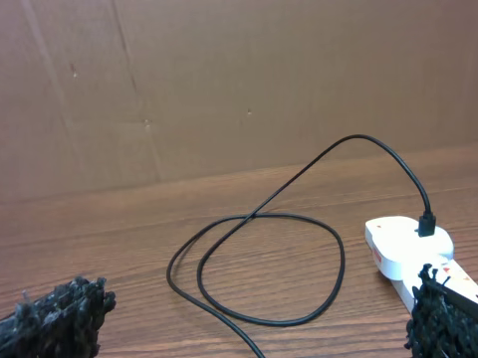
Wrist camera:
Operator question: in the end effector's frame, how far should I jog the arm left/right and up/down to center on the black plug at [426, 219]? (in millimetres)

Right by 152 millimetres / down by 88 millimetres

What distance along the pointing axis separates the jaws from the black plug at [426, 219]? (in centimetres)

Approximately 18.4 centimetres

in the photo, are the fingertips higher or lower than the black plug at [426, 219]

Lower

